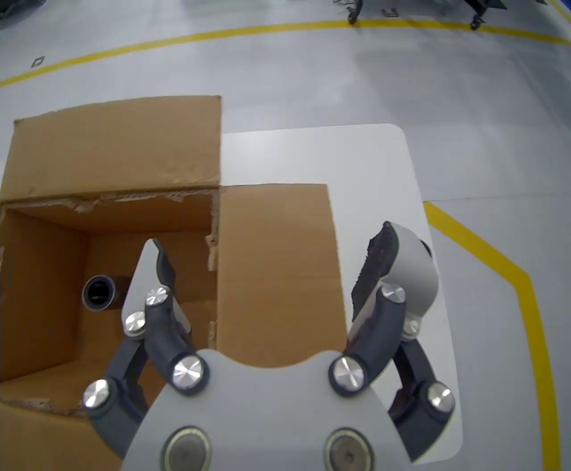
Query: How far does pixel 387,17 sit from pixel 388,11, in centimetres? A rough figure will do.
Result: ~8 centimetres.
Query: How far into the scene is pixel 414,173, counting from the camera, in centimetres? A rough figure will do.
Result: ~40 centimetres.
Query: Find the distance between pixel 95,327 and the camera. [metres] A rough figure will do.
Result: ~0.34 metres.
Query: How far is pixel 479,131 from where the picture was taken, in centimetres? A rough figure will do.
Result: ~116 centimetres.
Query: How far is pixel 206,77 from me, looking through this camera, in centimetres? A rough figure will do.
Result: ~135 centimetres.
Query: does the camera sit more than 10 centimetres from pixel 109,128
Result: Yep.
